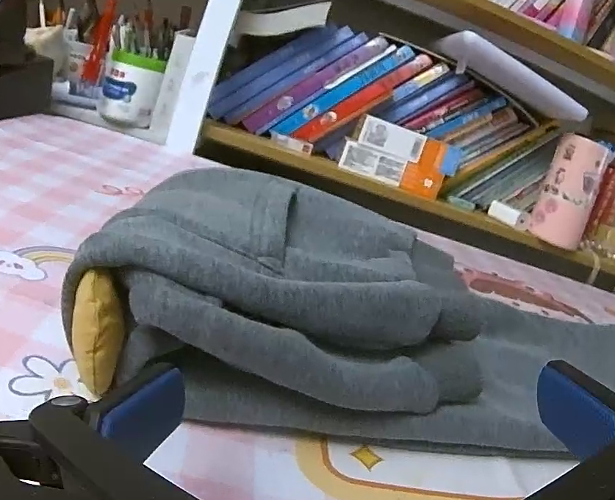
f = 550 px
quick check: point <42, 99> or point <31, 434> closer to cam?
point <31, 434>
Camera-to-point <435, 365> range in cm?
22.1
Identify whichever of point <457, 250> and point <209, 486> lies farther from the camera.
point <457, 250>
How far off is point <261, 296> from whoever took this picture in cm?
19.2
Please tell me the depth of point <94, 454> as seen from the camera. (Unit: cm)
7.6
